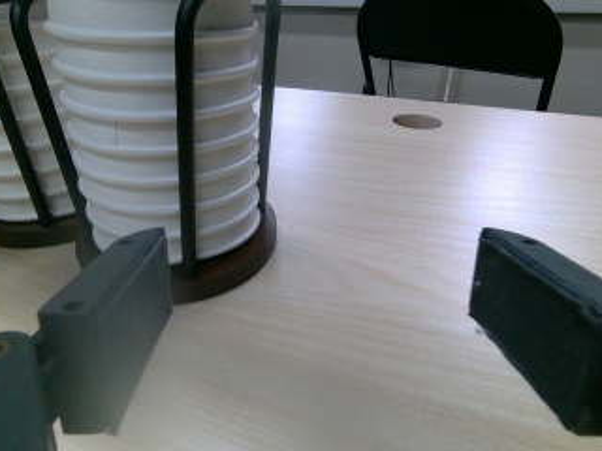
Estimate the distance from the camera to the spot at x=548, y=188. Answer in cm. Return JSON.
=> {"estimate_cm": 29.6}
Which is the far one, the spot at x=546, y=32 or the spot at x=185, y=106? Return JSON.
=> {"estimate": "spot at x=546, y=32"}
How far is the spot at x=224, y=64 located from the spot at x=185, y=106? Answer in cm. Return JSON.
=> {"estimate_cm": 2.6}
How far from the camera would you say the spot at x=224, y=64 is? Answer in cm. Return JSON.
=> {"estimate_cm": 15.9}
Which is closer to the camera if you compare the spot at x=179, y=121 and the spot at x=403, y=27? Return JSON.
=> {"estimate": "spot at x=179, y=121"}
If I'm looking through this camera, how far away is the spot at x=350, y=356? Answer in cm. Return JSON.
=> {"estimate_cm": 16.7}
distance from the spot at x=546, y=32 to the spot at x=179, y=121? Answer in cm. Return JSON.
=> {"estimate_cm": 85.3}
